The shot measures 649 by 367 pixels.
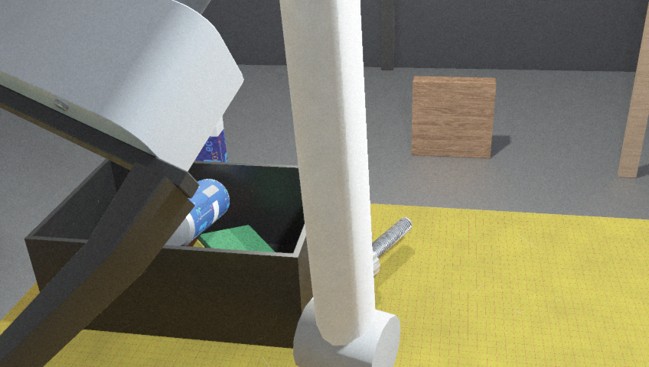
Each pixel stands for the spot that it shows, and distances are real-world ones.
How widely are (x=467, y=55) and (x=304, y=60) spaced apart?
3.857 metres

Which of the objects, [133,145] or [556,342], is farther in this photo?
[556,342]

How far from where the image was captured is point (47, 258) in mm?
747

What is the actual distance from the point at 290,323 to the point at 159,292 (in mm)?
145

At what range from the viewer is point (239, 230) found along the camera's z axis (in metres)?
0.856

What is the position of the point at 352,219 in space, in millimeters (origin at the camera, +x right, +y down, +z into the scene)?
(21, 26, 510)

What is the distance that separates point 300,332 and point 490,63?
3781 millimetres

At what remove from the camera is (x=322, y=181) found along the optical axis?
1.612 ft

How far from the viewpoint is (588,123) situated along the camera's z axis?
133.69 inches

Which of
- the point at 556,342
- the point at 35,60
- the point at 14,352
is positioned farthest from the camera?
the point at 556,342

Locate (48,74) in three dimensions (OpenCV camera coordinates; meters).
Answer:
(-0.089, -0.035, 0.222)

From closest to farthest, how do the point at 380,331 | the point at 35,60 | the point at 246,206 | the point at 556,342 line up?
the point at 35,60 < the point at 380,331 < the point at 556,342 < the point at 246,206

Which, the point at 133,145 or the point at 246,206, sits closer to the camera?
the point at 133,145

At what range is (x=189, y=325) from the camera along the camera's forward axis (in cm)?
75.7

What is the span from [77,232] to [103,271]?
0.666 metres

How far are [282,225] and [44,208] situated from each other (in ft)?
7.342

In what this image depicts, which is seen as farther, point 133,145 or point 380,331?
point 380,331

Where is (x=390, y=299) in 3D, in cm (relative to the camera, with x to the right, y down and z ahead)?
(7.8, 13.7, 81.5)

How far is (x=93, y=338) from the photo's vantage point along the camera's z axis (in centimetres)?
77.4

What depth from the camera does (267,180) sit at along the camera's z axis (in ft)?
2.884

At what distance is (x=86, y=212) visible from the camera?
85.4 cm

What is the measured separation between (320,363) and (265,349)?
172mm

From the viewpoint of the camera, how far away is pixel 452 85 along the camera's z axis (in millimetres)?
2965
